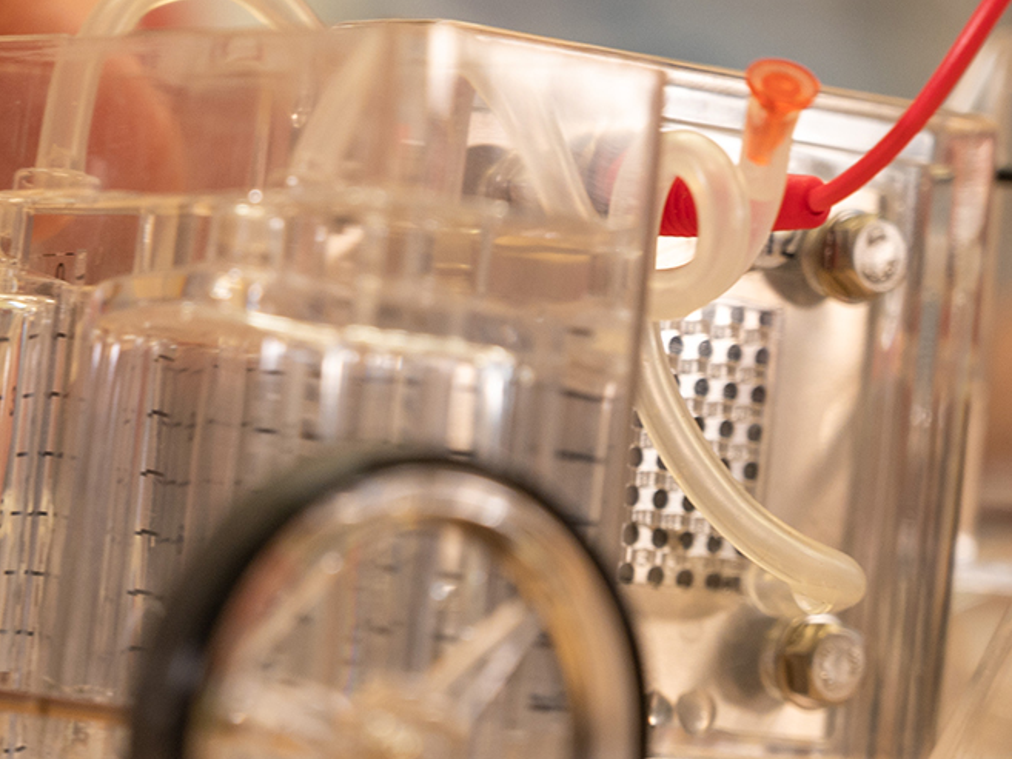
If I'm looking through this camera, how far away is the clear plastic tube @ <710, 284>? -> ~18.4 cm.
